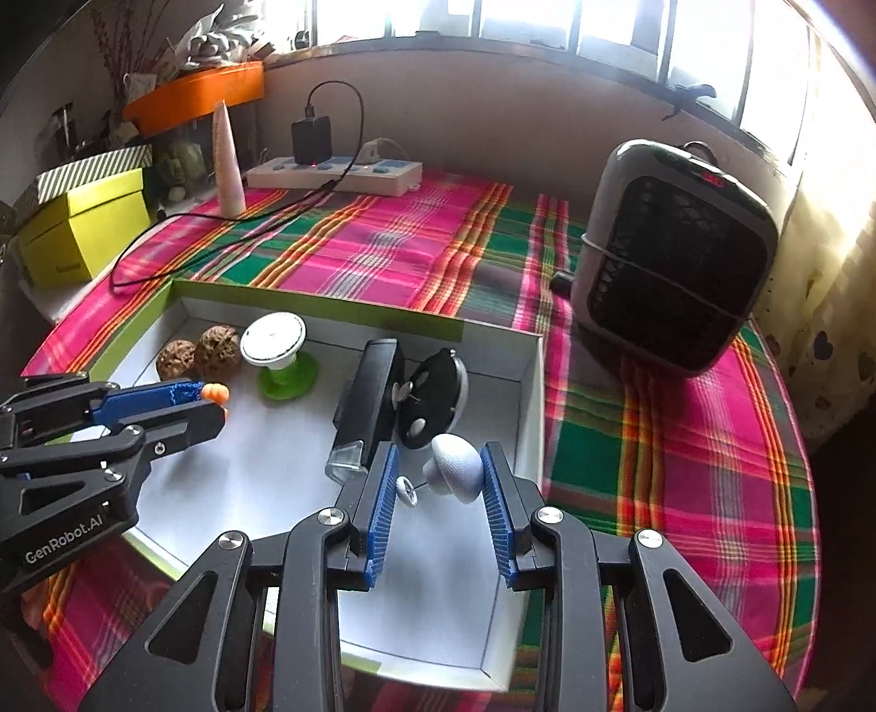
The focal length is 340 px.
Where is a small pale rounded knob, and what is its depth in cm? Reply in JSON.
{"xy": [454, 468], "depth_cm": 10.3}
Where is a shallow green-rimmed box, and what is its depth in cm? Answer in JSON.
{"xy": [439, 619], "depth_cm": 10.1}
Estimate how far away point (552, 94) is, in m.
0.331
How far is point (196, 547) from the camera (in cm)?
10.6
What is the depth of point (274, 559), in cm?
6.5
